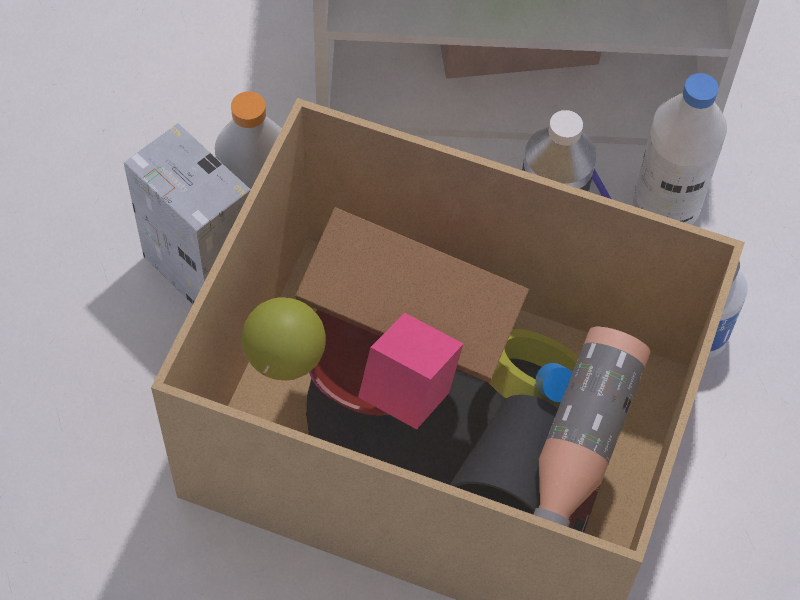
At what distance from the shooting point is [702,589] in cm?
146.2

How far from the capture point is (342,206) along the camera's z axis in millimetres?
1552

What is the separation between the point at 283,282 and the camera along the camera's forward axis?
5.208 feet

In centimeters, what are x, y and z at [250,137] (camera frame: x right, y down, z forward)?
(-13.1, -14.3, 146.4)

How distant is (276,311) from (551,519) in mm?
278

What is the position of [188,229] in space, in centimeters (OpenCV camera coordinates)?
(-18.4, -6.1, 145.3)

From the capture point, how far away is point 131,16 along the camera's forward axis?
1.760 m

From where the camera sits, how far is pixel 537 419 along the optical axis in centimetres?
141.8

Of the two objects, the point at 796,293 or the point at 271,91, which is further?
the point at 271,91

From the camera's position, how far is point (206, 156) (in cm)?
147.7

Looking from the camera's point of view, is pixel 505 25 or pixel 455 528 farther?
pixel 505 25

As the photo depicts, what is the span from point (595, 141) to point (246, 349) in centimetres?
51.0

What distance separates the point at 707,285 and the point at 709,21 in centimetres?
28.3

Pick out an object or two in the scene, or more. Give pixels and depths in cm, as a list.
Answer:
- bottle [589, 421]: 135.6 cm
- cylinder [553, 381]: 141.7 cm

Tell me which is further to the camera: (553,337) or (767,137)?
(767,137)

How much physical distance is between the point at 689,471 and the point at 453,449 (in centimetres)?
21.6

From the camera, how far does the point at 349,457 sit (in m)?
1.276

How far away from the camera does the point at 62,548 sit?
1466mm
